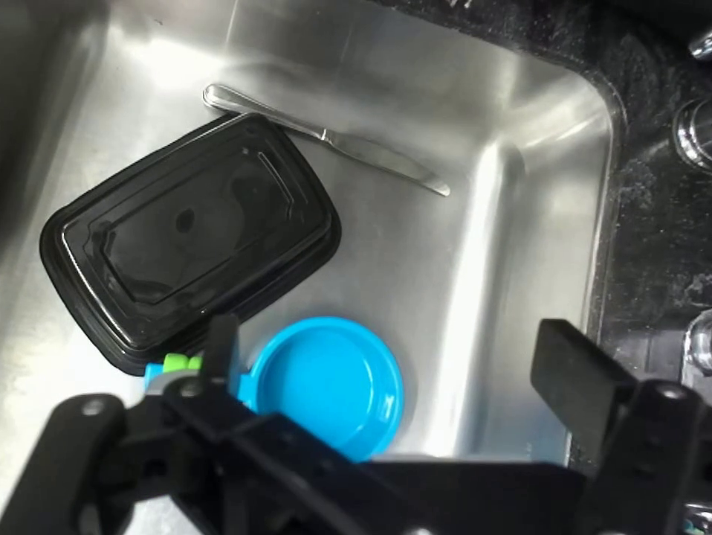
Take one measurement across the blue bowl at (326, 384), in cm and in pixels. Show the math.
Physical span ≈ 11.6 cm
Opposite edges: (265, 347), (402, 414)
Apparent span = √((402 − 265)² + (414 − 347)²) = 153 px
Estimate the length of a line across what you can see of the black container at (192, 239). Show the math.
Physical span ≈ 20.6 cm
Opposite edges: (69, 311), (312, 170)
Apparent span = √((312 − 69)² + (311 − 170)²) = 281 px
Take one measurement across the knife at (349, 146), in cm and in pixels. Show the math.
Physical span ≈ 21.8 cm
Opposite edges: (204, 91), (444, 182)
Apparent span = √((444 − 204)² + (182 − 91)²) = 257 px
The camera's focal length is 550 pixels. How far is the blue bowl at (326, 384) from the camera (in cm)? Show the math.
Distance from the camera = focal length × physical span ÷ apparent span = 550 × 11.6 ÷ 153 = 41.7 cm
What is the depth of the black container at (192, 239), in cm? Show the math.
Distance from the camera = focal length × physical span ÷ apparent span = 550 × 20.6 ÷ 281 = 40.3 cm
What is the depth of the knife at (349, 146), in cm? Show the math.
Distance from the camera = focal length × physical span ÷ apparent span = 550 × 21.8 ÷ 257 = 46.7 cm
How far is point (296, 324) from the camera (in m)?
0.402
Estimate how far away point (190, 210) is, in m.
0.385
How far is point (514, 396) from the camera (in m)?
0.401
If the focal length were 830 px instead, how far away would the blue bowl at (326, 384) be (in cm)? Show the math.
Distance from the camera = focal length × physical span ÷ apparent span = 830 × 11.6 ÷ 153 = 62.9 cm
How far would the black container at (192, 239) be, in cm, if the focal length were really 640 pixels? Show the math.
Distance from the camera = focal length × physical span ÷ apparent span = 640 × 20.6 ÷ 281 = 46.9 cm
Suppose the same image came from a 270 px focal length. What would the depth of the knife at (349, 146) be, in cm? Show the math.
Distance from the camera = focal length × physical span ÷ apparent span = 270 × 21.8 ÷ 257 = 22.9 cm
